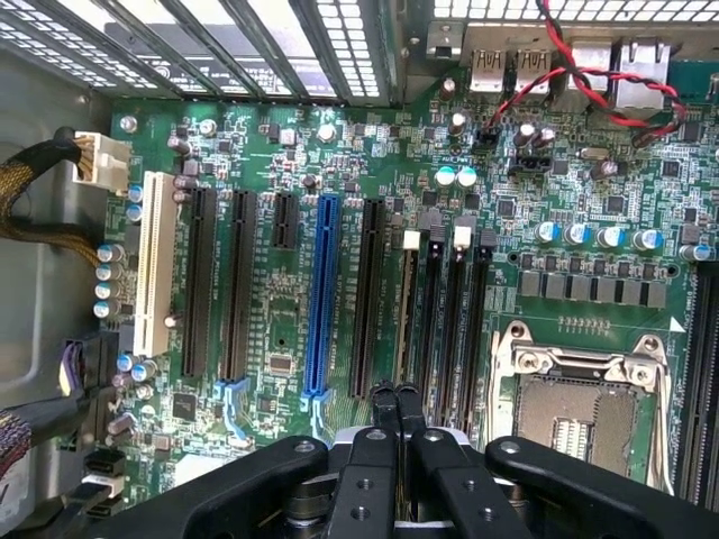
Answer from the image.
**Question:** How far from the camera would you say the point at 99,407 is?
**Answer:** 21.1 cm

**Question:** I want to know how far the point at 279,259 is from the camera.
**Answer:** 21.0 cm

**Question:** What depth would a depth sensor at the camera report for the ram at 403,314?
**Answer:** 19.5 cm

**Question:** Find the depth of the point at 660,504.
**Answer:** 7.9 cm

**Question:** Which is the far one, the point at 153,449 or the open processor socket at 579,394?
**Answer:** the point at 153,449

**Question:** What's the depth to the point at 413,198?
**Answer:** 20.1 cm

**Question:** is the point at 444,346 closer than 40 cm to the camera
Reply YES or NO.
**Answer:** YES

